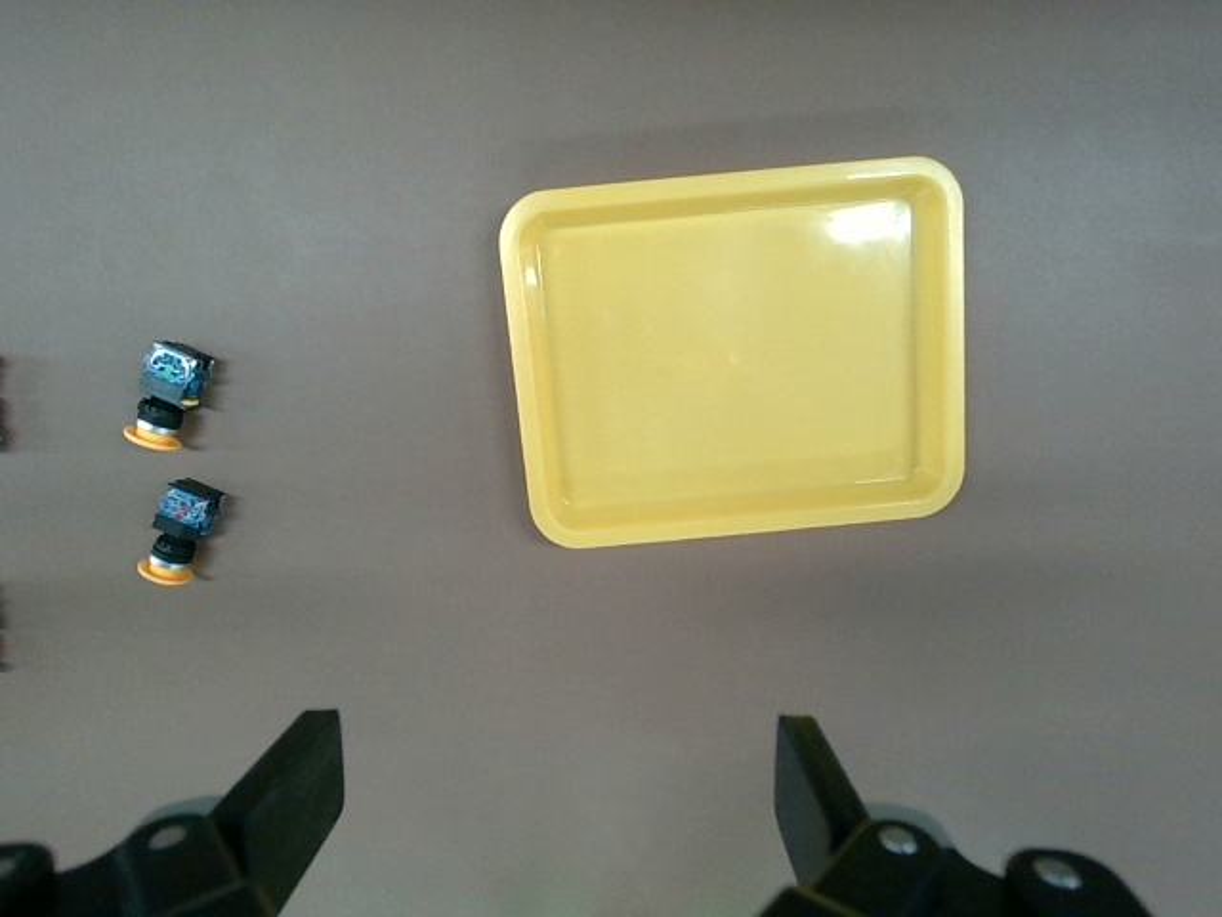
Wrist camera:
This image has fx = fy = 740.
Input: Determine the physical width of the yellow tray.
Output: 13in
Input: How far into the scene is the yellow tray, counting from the camera?
Output: 22in
